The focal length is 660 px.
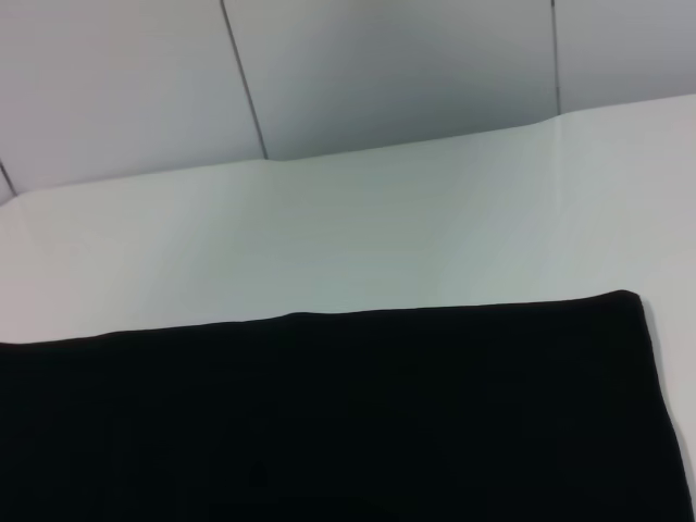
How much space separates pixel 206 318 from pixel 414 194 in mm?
261

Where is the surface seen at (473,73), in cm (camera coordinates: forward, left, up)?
(78.9, -14.2, 22.6)

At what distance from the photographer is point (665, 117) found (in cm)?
73.2

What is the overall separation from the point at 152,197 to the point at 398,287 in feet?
1.485

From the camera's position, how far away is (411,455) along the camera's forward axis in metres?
0.361

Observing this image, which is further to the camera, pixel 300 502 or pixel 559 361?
pixel 559 361

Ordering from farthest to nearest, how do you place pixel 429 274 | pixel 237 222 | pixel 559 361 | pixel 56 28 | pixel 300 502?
pixel 56 28 > pixel 237 222 > pixel 429 274 > pixel 559 361 > pixel 300 502

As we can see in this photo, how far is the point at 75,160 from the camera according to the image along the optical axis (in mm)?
928

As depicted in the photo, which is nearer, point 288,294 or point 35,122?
point 288,294

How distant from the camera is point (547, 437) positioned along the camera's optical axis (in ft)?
1.151

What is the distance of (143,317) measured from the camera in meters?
0.571

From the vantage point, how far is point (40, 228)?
83.2cm

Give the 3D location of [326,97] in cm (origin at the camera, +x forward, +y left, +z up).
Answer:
(82.8, 3.5, 20.8)

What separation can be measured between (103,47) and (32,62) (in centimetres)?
10.5

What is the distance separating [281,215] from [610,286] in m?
0.361

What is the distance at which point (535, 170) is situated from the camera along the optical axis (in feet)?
2.215

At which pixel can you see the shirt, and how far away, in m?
(326, 419), 0.401 m

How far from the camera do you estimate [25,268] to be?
2.400ft
